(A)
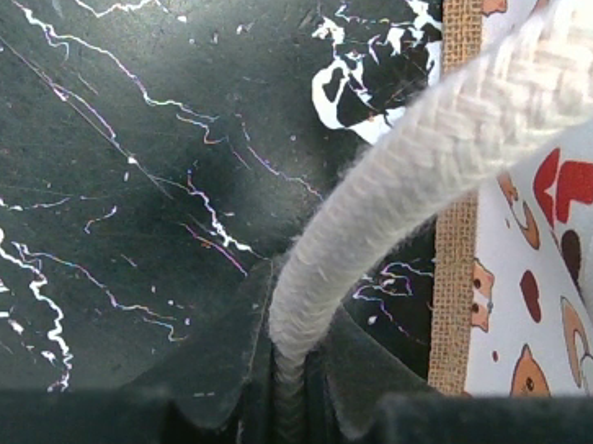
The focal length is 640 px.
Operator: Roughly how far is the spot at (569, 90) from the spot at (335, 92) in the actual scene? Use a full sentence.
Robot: Taking depth into account, the spot at (569, 90) and the spot at (335, 92) are 14.2 centimeters apart.
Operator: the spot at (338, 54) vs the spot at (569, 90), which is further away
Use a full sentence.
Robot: Between the spot at (338, 54) and the spot at (569, 90), the object deeper in the scene is the spot at (338, 54).
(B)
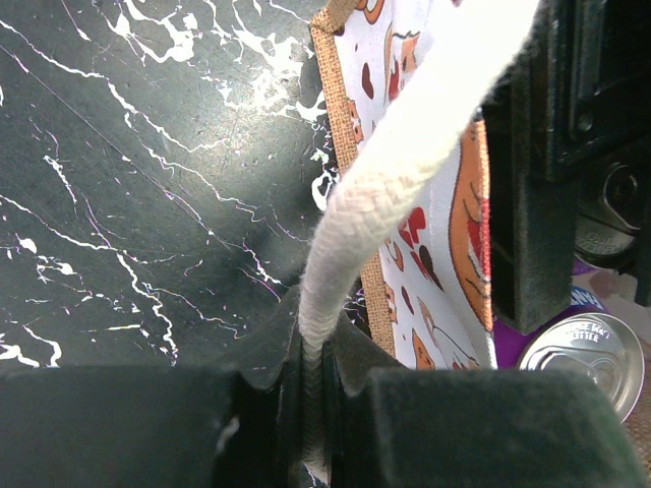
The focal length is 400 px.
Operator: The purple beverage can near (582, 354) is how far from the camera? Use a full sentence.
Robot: The range from the camera to the purple beverage can near (582, 354) is 14.1 centimeters.
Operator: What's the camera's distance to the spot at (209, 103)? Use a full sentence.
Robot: Measured from the camera, the spot at (209, 103) is 21.3 centimeters away.
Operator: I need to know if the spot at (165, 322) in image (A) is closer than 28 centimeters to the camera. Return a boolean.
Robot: true
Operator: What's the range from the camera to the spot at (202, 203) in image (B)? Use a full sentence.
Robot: The camera depth at the spot at (202, 203) in image (B) is 22.1 centimeters.
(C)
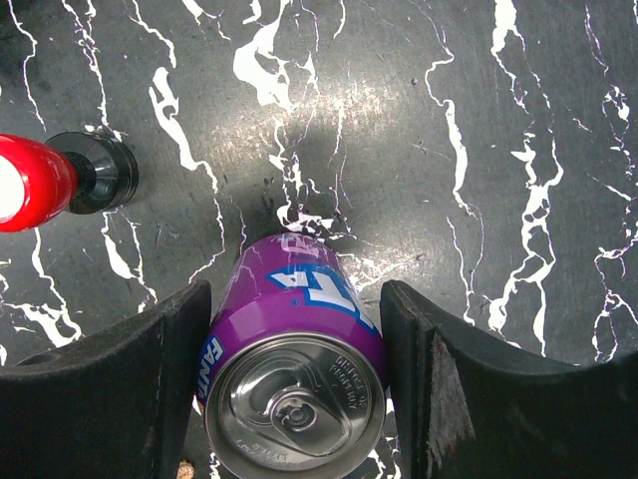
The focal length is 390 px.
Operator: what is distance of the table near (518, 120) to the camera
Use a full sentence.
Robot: The table near (518, 120) has a depth from the camera of 20.9 centimeters.
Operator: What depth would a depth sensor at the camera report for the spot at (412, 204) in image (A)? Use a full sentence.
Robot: Seen from the camera, the spot at (412, 204) in image (A) lies at a depth of 8.4 centimeters.
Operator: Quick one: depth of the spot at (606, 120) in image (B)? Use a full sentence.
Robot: From where the picture was taken, the spot at (606, 120) in image (B) is about 9.3 centimeters away.
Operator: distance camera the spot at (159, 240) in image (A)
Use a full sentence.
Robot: The spot at (159, 240) in image (A) has a depth from the camera of 21.4 centimeters.
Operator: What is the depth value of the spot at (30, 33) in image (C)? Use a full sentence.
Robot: The picture puts the spot at (30, 33) in image (C) at a depth of 18.9 centimeters.
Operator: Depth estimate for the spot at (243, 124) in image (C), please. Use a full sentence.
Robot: From the lens, the spot at (243, 124) in image (C) is about 20.4 centimeters away.
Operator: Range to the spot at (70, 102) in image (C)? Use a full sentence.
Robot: The spot at (70, 102) in image (C) appears at a camera distance of 19.8 centimeters.
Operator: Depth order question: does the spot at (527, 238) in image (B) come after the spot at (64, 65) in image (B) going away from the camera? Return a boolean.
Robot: false
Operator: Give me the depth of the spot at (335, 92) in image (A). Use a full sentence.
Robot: The spot at (335, 92) in image (A) is at a depth of 20.7 centimeters.
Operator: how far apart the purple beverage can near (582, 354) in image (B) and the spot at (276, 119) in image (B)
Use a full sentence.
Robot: The spot at (276, 119) in image (B) lies at a distance from the purple beverage can near (582, 354) in image (B) of about 17.9 centimeters.
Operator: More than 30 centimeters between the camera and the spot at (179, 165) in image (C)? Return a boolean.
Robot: false
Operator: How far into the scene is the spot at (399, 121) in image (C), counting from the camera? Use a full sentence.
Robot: Measured from the camera, the spot at (399, 121) in image (C) is 20.7 centimeters away.
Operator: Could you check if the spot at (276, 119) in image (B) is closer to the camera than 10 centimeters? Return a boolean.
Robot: false
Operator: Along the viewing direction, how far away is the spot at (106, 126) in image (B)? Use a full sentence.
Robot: The spot at (106, 126) in image (B) is at a depth of 20.6 centimeters.
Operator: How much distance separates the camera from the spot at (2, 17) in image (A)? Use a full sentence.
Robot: The distance between the lens and the spot at (2, 17) in image (A) is 18.8 centimeters.
